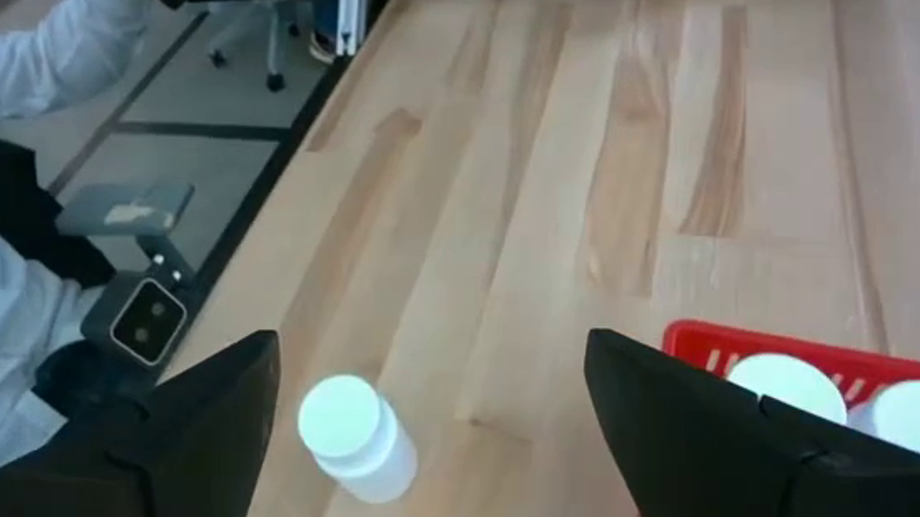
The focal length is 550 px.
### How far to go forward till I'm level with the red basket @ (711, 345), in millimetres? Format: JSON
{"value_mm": 101}

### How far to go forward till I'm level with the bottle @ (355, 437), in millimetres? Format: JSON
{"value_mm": 84}

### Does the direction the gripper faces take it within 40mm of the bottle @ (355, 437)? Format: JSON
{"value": false}

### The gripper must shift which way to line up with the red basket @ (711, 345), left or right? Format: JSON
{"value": "right"}

